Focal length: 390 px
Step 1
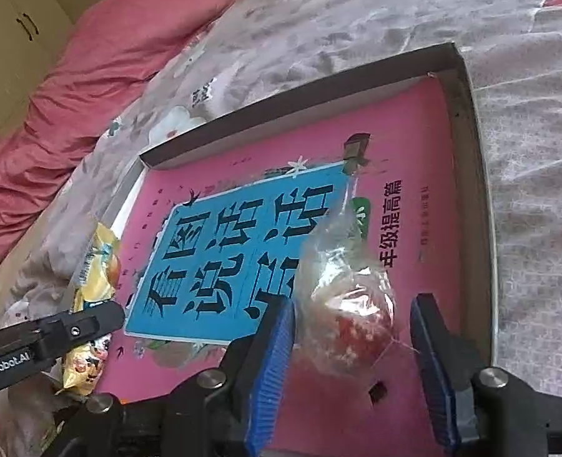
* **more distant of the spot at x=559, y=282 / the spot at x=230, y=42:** the spot at x=230, y=42
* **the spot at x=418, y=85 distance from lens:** 0.215 m
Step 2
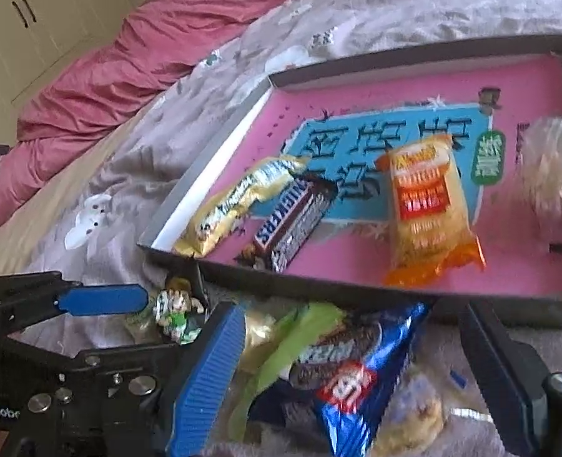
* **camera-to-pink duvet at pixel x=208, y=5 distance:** 0.722 m
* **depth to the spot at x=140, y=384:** 0.084 m
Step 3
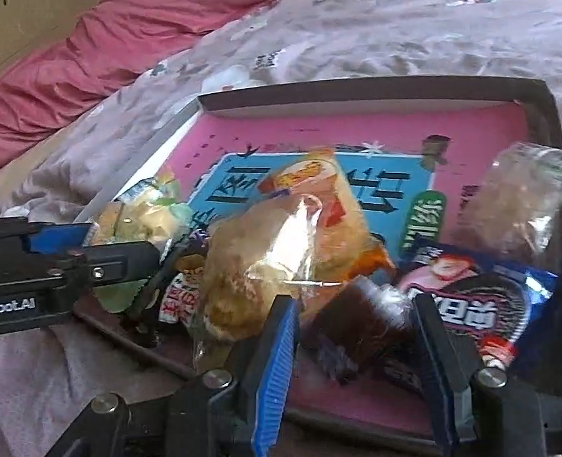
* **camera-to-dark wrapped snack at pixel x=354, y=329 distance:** 0.105 m
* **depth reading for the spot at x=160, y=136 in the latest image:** 0.321 m
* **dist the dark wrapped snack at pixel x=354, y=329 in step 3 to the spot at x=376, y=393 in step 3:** 0.048 m
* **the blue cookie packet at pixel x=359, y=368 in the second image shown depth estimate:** 0.129 m
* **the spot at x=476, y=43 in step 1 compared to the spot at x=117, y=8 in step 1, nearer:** the spot at x=476, y=43 in step 1
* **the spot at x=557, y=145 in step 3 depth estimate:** 0.157 m
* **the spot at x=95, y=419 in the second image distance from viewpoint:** 0.075 m
